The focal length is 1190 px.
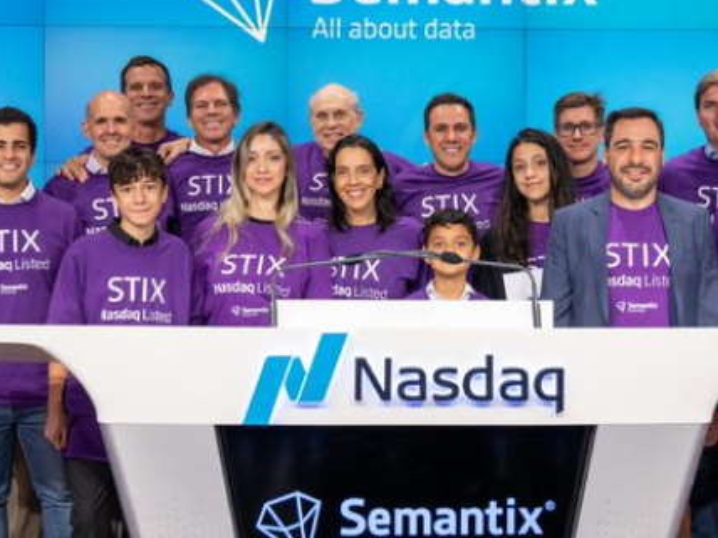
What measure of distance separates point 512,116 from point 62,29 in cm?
222

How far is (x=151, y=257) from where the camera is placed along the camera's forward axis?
3.56 m

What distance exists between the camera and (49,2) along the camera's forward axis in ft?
19.0

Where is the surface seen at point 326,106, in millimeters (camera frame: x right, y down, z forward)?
(-124, -627, 4579)

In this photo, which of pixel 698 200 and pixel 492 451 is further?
pixel 698 200

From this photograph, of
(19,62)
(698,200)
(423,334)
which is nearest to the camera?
(423,334)

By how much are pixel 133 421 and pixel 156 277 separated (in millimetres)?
1658

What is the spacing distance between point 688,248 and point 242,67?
3012mm

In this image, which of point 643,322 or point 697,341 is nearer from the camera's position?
point 697,341

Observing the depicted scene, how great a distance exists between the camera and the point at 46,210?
3.93m

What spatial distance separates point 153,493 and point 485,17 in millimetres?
4286

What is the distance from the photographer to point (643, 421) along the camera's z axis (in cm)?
190

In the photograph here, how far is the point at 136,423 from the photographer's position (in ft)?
6.30

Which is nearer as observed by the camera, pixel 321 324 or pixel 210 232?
pixel 321 324

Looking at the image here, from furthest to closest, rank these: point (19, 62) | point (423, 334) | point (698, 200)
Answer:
1. point (19, 62)
2. point (698, 200)
3. point (423, 334)

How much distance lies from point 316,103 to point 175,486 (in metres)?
2.83

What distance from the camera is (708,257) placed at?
340 cm

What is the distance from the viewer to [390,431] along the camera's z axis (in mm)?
1956

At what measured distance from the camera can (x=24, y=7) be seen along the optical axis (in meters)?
5.77

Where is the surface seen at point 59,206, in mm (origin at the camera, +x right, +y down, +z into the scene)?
(-978, -205, 3953)

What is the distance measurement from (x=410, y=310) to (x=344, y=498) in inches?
13.4

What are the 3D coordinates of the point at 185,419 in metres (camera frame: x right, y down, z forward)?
(-0.27, 0.24, 1.91)

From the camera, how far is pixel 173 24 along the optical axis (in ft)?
19.1
